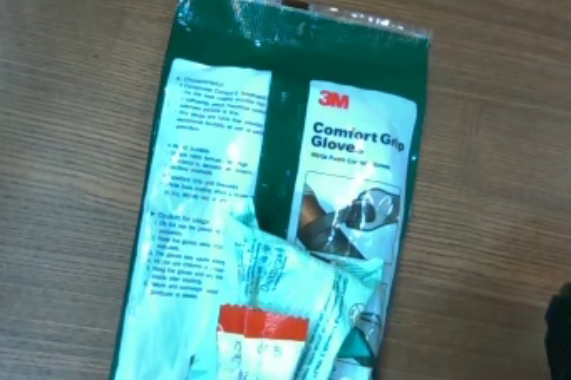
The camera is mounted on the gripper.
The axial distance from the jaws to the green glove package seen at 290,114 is 7 inches.
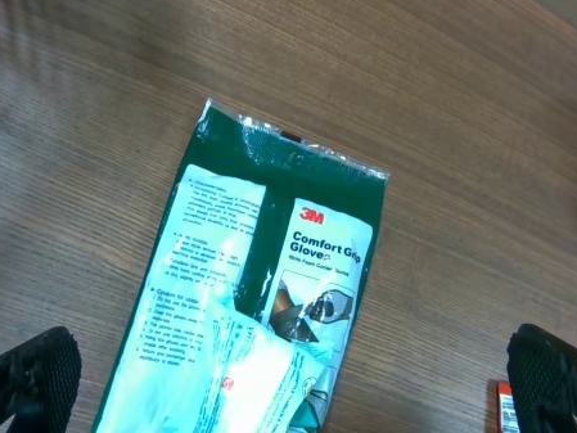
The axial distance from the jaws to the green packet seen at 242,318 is 5 inches.
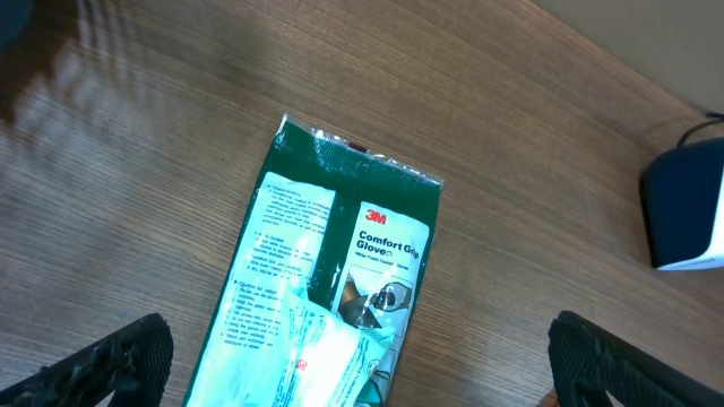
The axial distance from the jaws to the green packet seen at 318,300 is 5 inches.
